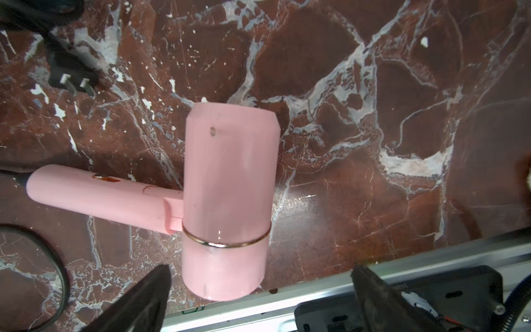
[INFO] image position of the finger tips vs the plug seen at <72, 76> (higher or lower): Lower
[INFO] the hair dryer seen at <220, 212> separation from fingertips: 4 cm
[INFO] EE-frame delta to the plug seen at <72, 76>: Left 15 cm, up 8 cm, forward 10 cm
